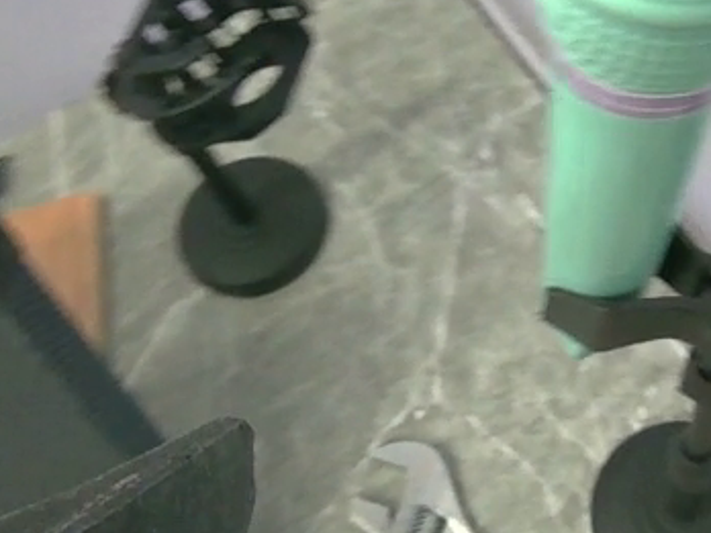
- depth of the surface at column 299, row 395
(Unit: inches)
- approx. 23.7 in
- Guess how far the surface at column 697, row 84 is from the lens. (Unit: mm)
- approx. 135 mm
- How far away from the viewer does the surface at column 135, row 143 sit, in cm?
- approx. 74.2 cm
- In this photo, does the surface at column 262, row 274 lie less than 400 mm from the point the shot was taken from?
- no
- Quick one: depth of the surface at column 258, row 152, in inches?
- approx. 27.8 in
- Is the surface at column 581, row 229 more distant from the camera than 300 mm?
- no
